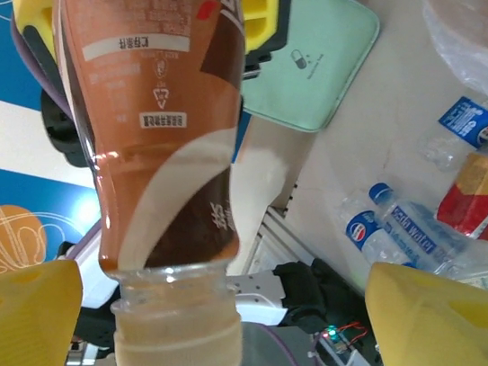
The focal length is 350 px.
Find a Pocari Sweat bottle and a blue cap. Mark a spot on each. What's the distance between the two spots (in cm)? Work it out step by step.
Pocari Sweat bottle: pixel (431, 245), depth ≈ 42.1 cm
Blue cap: pixel (379, 191), depth ≈ 52.6 cm
Gap in the image plane ≈ 5.6 cm
Depth gap = 52.6 - 42.1 = 10.5 cm
Distance = √(gap in the image plane² + depth gap²) = √(5.6² + 10.5²) = 11.9 cm
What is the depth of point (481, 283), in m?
0.361
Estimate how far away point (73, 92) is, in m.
0.091
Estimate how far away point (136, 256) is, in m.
0.082
